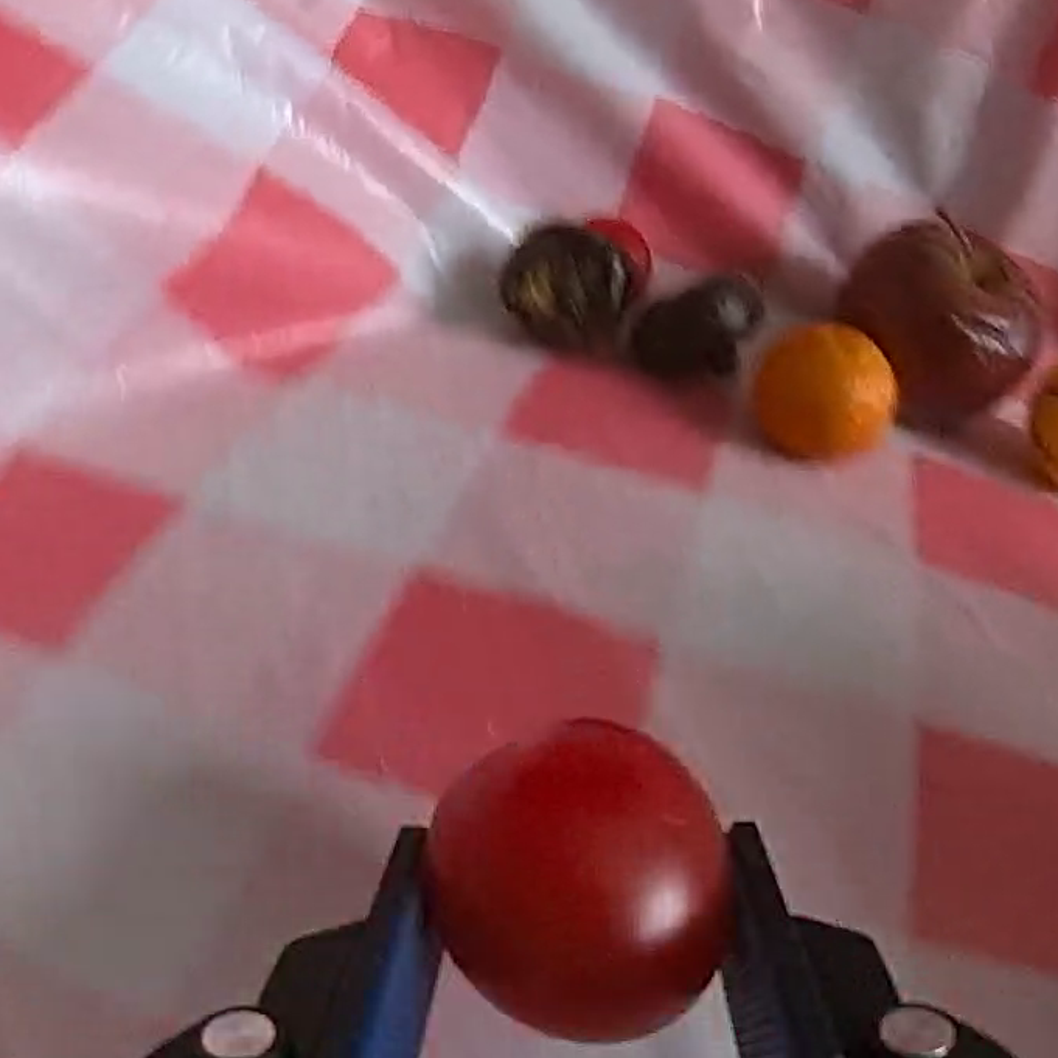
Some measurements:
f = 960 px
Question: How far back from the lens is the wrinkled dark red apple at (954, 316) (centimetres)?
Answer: 24.9 centimeters

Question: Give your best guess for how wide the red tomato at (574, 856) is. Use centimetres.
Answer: 3.5 centimeters

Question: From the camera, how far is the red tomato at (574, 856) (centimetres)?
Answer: 10.4 centimeters

